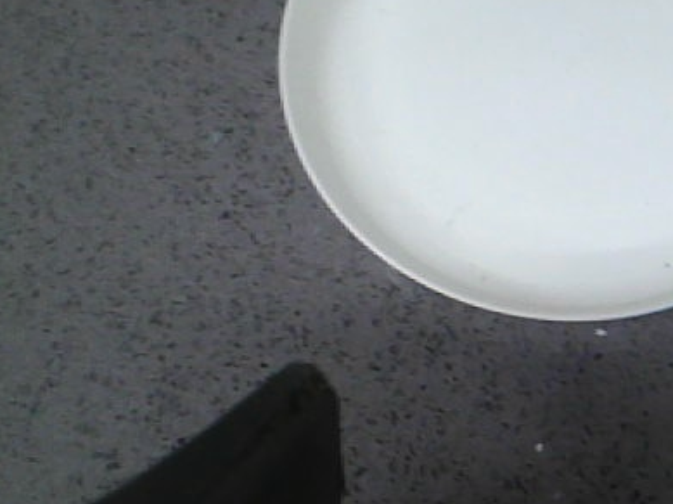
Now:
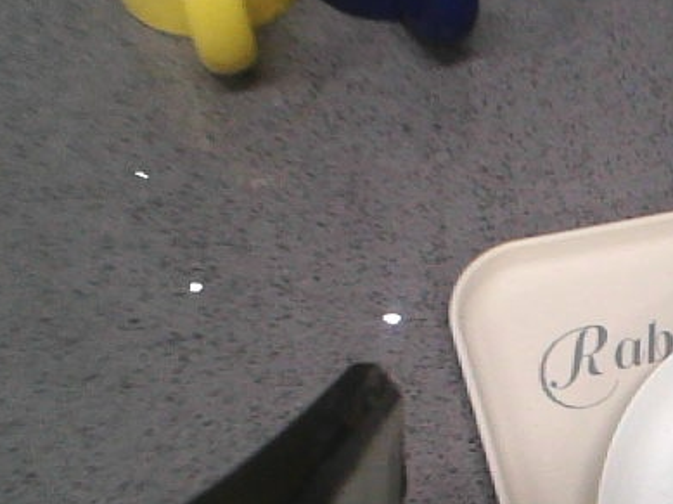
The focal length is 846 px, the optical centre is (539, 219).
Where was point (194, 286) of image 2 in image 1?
out of view
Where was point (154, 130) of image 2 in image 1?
out of view
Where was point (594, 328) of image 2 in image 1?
out of view
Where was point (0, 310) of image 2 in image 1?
out of view
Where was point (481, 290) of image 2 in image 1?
out of view
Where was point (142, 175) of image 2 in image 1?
out of view
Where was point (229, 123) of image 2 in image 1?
out of view
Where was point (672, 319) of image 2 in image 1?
out of view
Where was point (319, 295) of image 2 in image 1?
out of view
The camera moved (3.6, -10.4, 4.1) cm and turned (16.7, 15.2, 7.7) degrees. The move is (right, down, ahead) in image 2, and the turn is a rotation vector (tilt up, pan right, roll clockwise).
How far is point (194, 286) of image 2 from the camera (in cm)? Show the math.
Match in image 1: out of view, so can't triangulate
Depth ≈ 32.5 cm
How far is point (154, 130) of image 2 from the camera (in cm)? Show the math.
Match in image 1: out of view, so can't triangulate
Depth ≈ 37.1 cm
